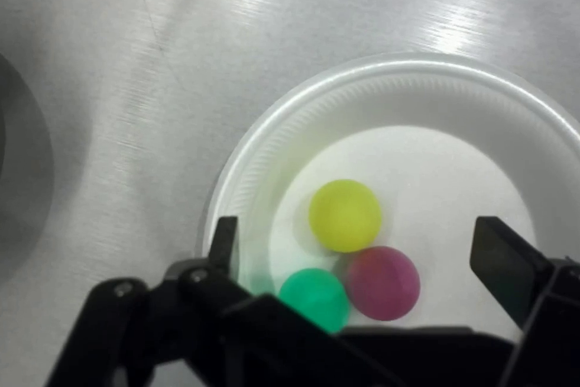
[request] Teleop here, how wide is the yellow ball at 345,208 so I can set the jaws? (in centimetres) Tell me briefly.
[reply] A grasp on the yellow ball at 345,208 requires a jaw opening of about 3.7 cm.
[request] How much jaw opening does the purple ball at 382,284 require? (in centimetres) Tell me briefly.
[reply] Width-wise, the purple ball at 382,284 comes in at 3.8 cm.
